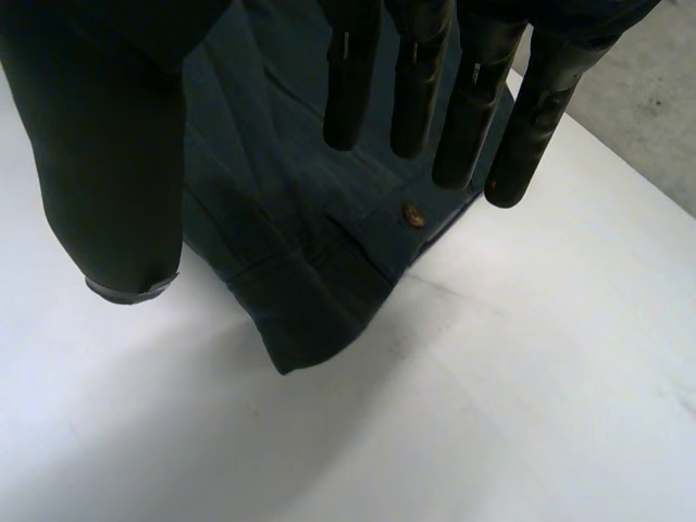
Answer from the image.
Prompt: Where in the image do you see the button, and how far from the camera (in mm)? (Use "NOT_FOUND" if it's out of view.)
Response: (412, 215), 294 mm

